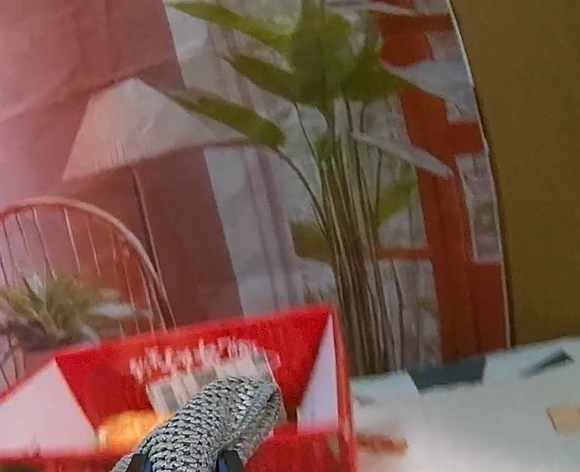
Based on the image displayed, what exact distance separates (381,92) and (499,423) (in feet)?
1.456

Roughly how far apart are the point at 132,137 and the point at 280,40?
257mm

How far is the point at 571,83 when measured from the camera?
0.570 metres

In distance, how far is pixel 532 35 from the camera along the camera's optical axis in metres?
0.586

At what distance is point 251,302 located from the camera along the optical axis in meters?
0.742

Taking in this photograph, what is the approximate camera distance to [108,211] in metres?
0.735

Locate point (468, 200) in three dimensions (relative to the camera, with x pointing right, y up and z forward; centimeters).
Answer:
(25.1, 5.8, 68.4)

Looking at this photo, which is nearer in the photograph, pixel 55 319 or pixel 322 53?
pixel 322 53

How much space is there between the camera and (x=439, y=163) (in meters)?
0.682

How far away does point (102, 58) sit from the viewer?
699mm

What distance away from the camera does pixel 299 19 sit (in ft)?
2.204

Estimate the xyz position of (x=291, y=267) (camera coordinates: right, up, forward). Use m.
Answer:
(0.002, -0.045, 0.728)

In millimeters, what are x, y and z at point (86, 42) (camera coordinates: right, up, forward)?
(-289, 309, 696)

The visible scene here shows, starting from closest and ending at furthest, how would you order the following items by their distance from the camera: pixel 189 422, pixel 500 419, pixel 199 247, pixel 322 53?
pixel 189 422
pixel 500 419
pixel 322 53
pixel 199 247

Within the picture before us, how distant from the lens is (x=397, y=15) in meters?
0.658

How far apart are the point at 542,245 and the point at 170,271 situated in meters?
0.543

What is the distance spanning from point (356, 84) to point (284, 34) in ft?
0.391

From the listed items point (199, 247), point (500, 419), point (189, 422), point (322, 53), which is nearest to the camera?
point (189, 422)

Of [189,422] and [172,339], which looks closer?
[189,422]

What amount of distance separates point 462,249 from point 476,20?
1.062ft

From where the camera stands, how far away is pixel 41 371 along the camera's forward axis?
0.463 metres

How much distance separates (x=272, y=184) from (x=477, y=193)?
28.9 centimetres

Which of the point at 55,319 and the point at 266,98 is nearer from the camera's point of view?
the point at 266,98
